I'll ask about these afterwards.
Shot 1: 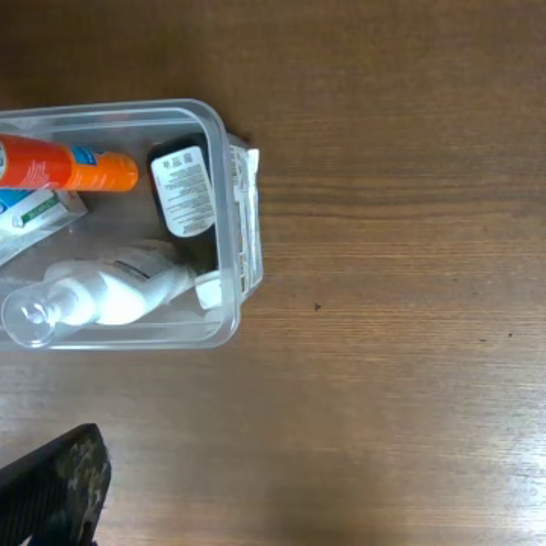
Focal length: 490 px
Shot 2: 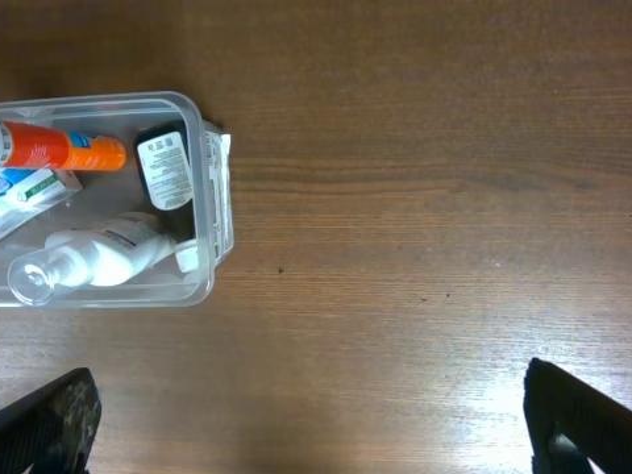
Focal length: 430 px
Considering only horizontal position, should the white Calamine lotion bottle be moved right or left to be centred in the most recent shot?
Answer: right
